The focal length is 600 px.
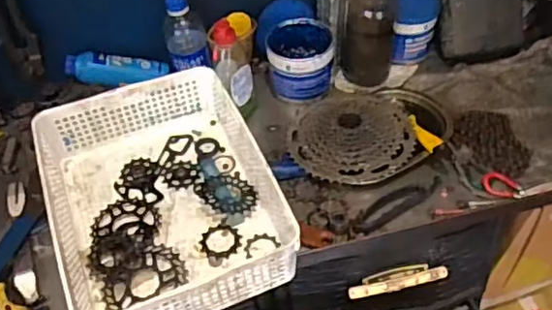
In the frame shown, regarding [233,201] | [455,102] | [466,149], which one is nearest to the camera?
[233,201]

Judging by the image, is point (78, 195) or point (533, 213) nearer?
point (78, 195)

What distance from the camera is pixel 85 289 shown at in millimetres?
690

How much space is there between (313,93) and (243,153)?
0.18m

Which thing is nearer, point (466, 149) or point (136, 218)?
point (136, 218)

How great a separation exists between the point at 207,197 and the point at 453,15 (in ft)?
1.62

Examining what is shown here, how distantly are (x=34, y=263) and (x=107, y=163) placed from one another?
157 millimetres

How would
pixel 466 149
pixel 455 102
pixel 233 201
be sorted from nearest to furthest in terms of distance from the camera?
pixel 233 201 < pixel 466 149 < pixel 455 102

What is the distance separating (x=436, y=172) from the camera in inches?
31.51

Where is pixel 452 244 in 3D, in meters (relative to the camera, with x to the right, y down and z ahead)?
(0.240, 0.122, 0.806)

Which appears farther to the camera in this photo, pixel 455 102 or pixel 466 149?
pixel 455 102

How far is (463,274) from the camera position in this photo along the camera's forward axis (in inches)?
34.56

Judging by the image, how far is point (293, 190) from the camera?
805 mm

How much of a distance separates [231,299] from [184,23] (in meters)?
0.43

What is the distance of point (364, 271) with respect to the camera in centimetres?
80.1

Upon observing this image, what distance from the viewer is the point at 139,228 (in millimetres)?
741

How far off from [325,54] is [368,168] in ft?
0.65

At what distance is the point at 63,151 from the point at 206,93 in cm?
20.9

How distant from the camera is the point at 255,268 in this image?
2.104ft

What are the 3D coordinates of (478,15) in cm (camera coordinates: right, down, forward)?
(32.3, -22.3, 94.9)

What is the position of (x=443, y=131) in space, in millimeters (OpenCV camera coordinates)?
(237, -34, 845)

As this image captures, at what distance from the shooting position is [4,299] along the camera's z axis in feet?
2.26

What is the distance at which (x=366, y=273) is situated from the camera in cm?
80.1
